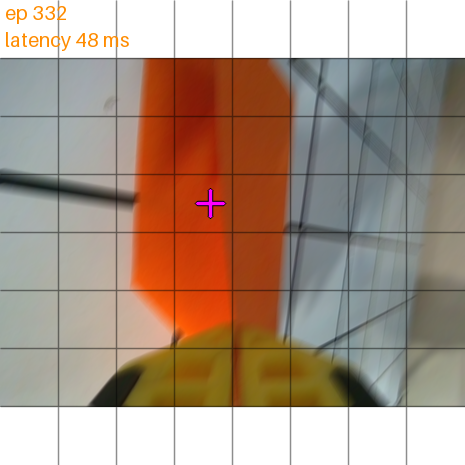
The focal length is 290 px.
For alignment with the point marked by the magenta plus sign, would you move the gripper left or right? Left
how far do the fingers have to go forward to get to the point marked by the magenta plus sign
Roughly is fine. 5 cm
